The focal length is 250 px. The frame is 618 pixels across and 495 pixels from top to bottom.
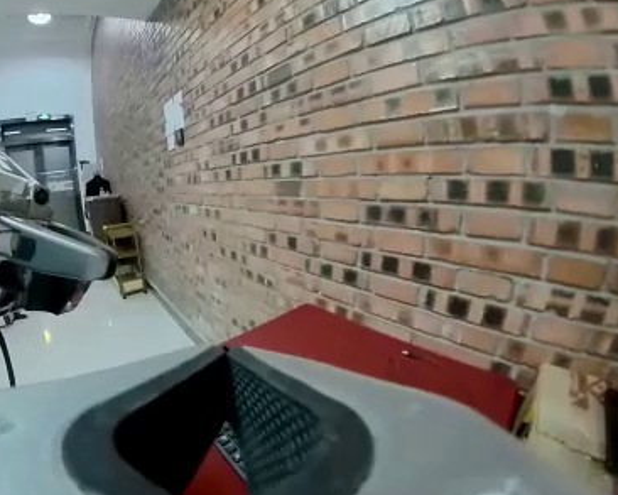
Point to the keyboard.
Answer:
[230, 438]

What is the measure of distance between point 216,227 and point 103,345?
1533 mm

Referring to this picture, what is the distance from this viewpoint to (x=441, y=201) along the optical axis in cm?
54.4

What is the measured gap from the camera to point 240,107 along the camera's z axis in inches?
34.08

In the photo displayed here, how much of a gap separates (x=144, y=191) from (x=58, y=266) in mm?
2247

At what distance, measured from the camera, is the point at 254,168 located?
0.897 metres

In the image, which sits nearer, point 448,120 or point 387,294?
point 448,120

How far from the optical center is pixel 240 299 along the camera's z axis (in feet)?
3.820

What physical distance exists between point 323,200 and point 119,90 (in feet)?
10.143

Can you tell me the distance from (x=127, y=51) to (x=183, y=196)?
2.007 metres

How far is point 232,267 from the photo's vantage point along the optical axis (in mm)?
1154

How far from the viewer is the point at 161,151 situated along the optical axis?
1.481 metres

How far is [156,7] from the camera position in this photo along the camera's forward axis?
3.705 ft

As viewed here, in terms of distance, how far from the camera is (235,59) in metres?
0.811

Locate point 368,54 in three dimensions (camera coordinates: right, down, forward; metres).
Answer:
(0.172, -0.451, 0.538)

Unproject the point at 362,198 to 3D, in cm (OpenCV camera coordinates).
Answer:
(13.7, -12.2, 66.3)

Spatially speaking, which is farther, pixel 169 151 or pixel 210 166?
pixel 169 151
